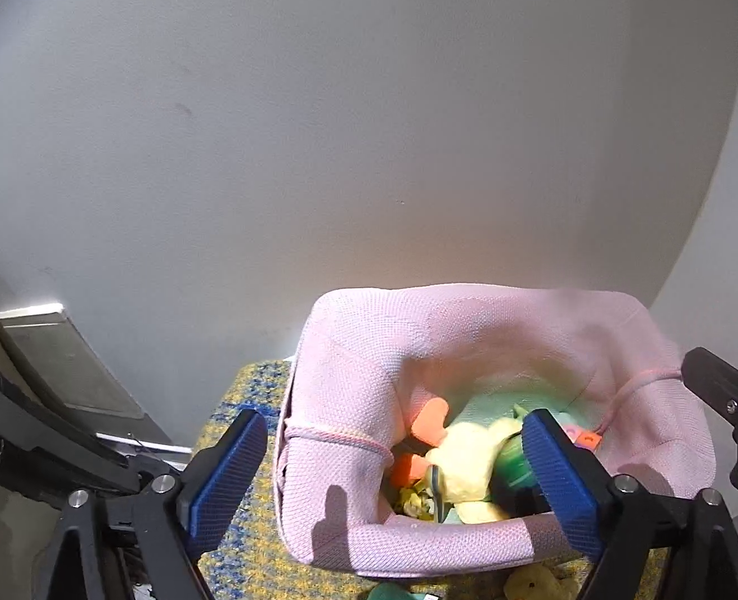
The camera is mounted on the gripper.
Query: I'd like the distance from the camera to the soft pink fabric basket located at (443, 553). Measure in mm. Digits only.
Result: 130
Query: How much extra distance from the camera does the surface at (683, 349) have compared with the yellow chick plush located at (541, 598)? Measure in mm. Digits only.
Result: 159
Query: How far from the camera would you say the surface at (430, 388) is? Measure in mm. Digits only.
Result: 271
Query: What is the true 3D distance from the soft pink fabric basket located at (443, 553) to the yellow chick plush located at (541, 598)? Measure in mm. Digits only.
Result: 148
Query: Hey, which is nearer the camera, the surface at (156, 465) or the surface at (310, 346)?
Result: surface at (310, 346)
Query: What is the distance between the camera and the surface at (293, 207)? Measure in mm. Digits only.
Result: 311
